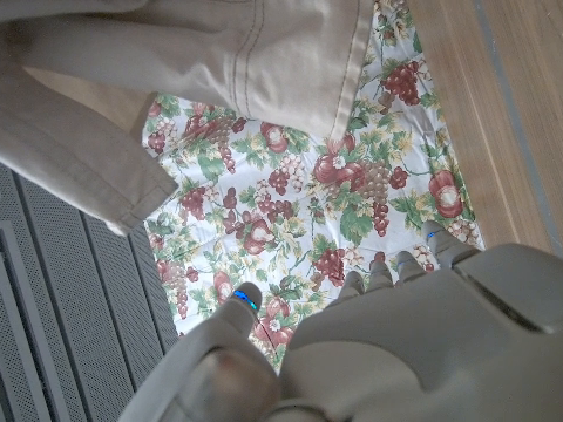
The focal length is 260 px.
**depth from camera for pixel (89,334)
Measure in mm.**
1231 mm.

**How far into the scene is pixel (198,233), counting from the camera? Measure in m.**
0.778 m.

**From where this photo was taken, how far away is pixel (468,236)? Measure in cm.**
50.3 cm.

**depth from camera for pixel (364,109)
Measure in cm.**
58.6 cm.

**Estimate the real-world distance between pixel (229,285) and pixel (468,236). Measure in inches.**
23.8 in.

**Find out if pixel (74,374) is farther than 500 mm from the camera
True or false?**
True.

